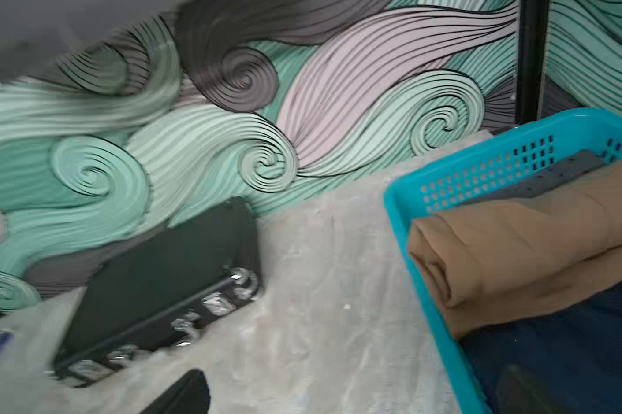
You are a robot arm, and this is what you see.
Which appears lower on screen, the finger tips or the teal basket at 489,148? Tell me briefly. The finger tips are lower in the image.
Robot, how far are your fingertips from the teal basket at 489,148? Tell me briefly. The teal basket at 489,148 is located 353 mm from the end effector's fingertips.
